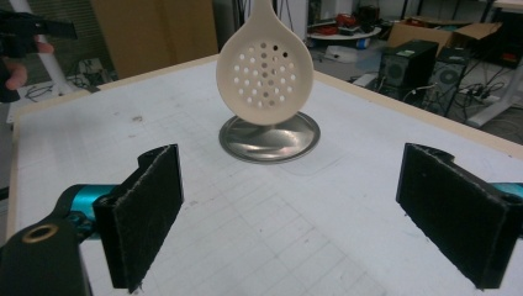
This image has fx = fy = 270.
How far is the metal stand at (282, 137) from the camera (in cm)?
38.3
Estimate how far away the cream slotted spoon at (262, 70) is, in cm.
33.2
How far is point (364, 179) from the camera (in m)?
0.308
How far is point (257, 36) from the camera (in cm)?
31.4
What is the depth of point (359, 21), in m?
2.874
